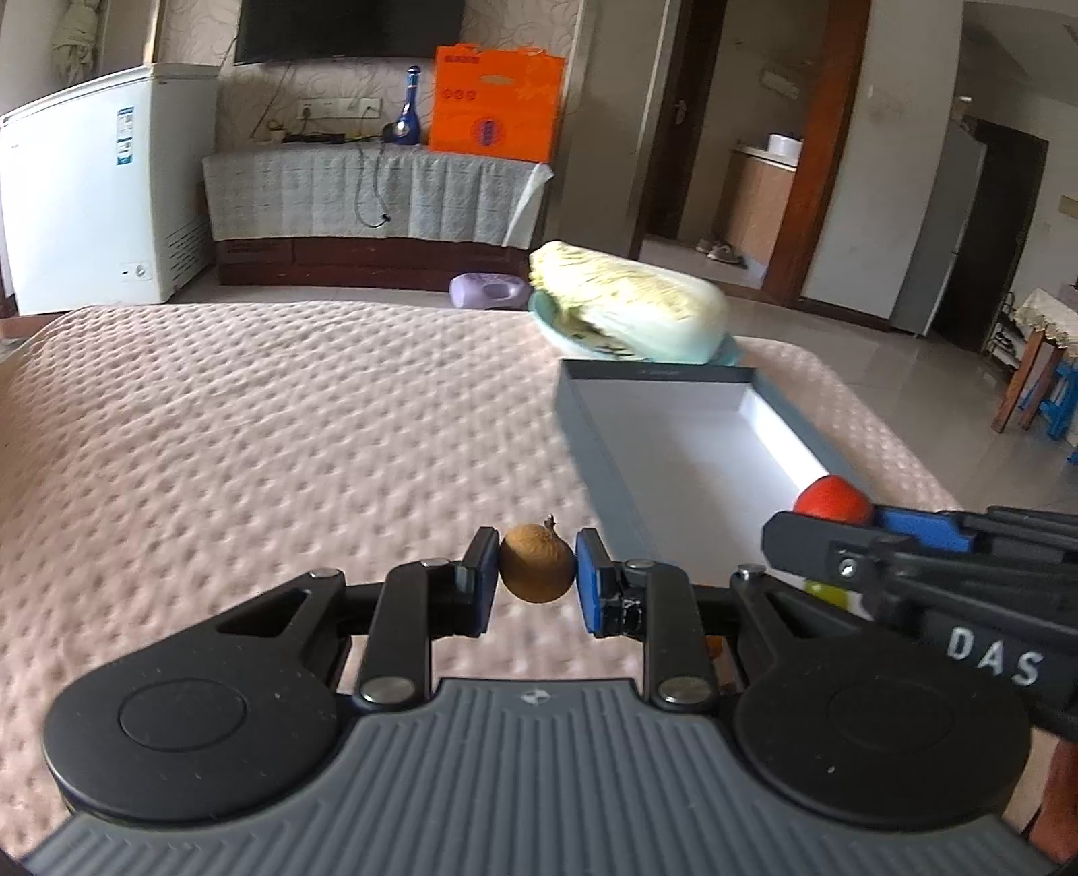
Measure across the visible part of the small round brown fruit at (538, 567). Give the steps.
True span ≈ 2.4 cm
Edges: (526, 524), (548, 602)
Span in pixels = √((548 - 526)² + (602 - 524)²) = 81 px
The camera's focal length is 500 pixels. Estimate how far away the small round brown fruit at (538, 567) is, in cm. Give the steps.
Depth = focal length · true span / span in pixels = 500 · 2.4 / 81 = 14.8 cm
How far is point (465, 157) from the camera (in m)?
1.474
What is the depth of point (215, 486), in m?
0.254
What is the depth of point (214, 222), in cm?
145.9
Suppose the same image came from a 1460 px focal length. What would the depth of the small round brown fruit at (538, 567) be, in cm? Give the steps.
Depth = focal length · true span / span in pixels = 1460 · 2.4 / 81 = 43.3 cm
